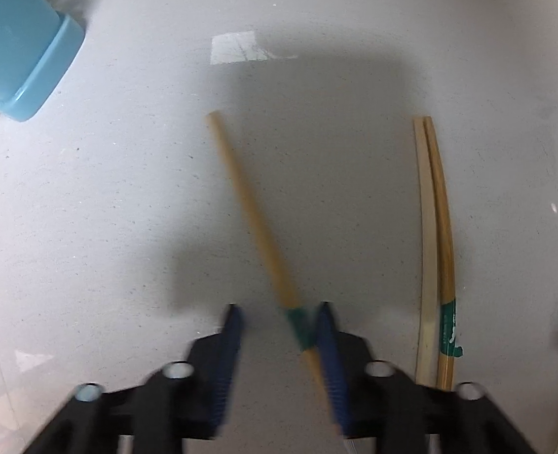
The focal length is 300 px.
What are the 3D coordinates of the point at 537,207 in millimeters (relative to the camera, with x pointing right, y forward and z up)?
(151, 131, 14)

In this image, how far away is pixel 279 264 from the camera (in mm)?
129

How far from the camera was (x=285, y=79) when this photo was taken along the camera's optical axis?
0.14m

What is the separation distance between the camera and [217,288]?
12.8 cm

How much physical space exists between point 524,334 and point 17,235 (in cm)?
30.2

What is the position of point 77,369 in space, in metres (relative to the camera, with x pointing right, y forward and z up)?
(-0.109, 0.124, -0.075)

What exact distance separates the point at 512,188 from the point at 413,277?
0.08 m

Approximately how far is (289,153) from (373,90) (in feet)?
0.18

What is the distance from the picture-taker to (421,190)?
13.0 centimetres

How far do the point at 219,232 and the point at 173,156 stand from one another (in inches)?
1.67

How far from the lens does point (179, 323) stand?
0.416 ft

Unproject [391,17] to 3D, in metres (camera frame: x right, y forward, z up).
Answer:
(0.066, 0.140, 0.125)

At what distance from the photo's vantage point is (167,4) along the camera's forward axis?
14.2 centimetres

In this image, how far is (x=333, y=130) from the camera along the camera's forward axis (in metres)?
0.13

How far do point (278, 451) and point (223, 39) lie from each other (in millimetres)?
213

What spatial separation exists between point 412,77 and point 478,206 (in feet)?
0.25

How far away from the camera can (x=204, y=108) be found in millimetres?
135

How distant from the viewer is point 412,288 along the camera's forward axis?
12.7 centimetres
